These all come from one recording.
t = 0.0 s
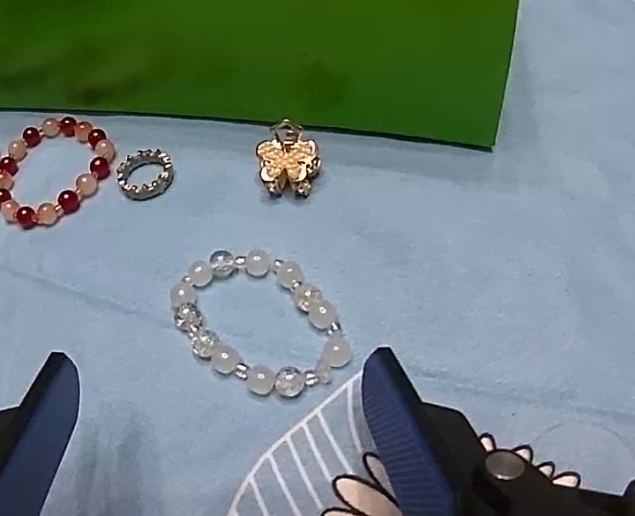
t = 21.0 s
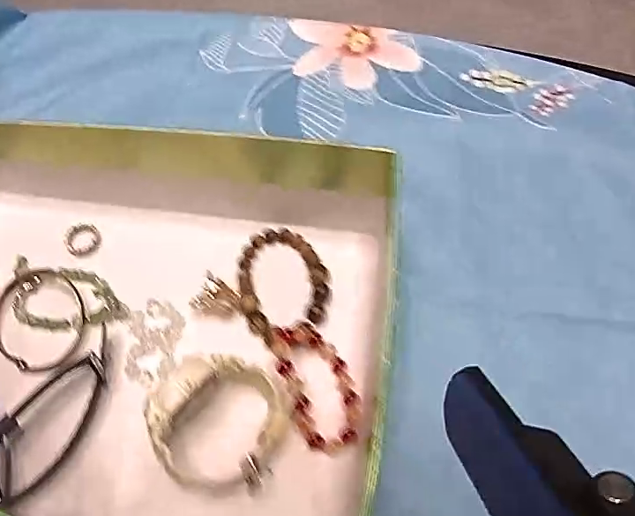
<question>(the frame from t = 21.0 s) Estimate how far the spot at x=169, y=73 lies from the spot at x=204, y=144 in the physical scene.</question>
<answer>Estimated: 16.7 cm.</answer>
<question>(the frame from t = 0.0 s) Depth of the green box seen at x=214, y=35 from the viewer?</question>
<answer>Roughly 17.8 cm.</answer>
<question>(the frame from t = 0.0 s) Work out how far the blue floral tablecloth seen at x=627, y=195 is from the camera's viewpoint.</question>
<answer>Maybe 18.0 cm.</answer>
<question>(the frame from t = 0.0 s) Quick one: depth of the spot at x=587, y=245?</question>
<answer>I'd estimate 16.8 cm.</answer>
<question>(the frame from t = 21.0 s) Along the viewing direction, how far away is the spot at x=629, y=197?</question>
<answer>I'd say 35.3 cm.</answer>
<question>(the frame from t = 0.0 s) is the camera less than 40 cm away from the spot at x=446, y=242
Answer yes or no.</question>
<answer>Yes.</answer>
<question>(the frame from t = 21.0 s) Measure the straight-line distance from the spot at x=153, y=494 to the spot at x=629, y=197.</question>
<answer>~36.5 cm</answer>
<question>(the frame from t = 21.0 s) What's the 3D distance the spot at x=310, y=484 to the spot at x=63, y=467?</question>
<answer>About 12.3 cm, straight-line.</answer>
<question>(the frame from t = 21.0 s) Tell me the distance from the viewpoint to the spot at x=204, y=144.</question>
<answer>Maybe 27.2 cm.</answer>
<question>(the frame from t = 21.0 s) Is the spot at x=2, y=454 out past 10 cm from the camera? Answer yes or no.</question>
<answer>Yes.</answer>
